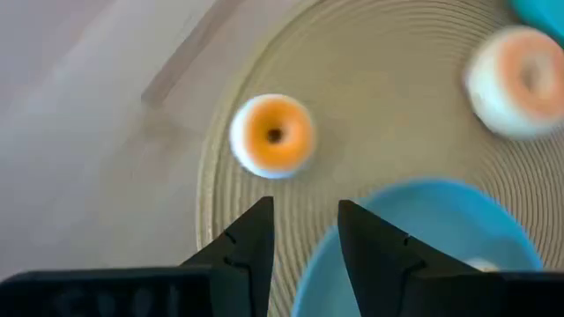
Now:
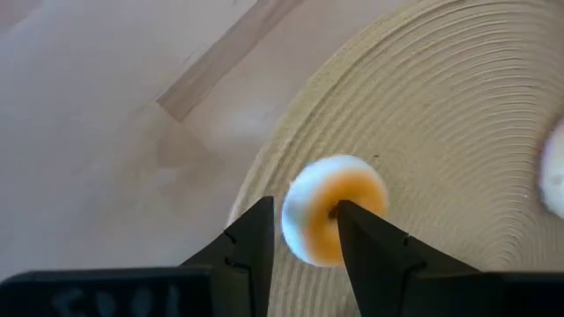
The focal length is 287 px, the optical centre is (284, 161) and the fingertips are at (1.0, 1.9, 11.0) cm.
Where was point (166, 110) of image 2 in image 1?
[147, 104]
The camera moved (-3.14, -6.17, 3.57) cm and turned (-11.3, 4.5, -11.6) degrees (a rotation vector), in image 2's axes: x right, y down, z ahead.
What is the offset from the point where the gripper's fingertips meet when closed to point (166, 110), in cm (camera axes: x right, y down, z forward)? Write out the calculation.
Match in image 1: (147, 104)
Lens distortion: small
With the camera's turn undone = (147, 104) rotated by (11.3, -4.5, 11.6) degrees = (129, 5)
Parallax in y = 5 - 110 = -105 px
Pixels from centre = 5 - 161 = -156 px
Depth = (focal length × move down - pixels from centre × move ahead) / parallax = (287 × (-6.17) - (-156) × 3.57) / (-105) = (-1770.79 - (-556.92)) / (-105) = -1213.87 / (-105) = 11.6 cm
Right of the camera = (x - centre x) × depth / focal length = (166 - 284) × 11.6 / 287 = -4.8 cm
Down from the camera = (y - centre y) × depth / focal length = (110 - 161) × 11.6 / 287 = -2.1 cm
Offset = (right, down, depth) - fingertips = (-4.8, -2.1, 11.6) - (1.0, 1.9, 11.0) = (-5.8, -4.0, 0.6) cm
Between the fingers? no
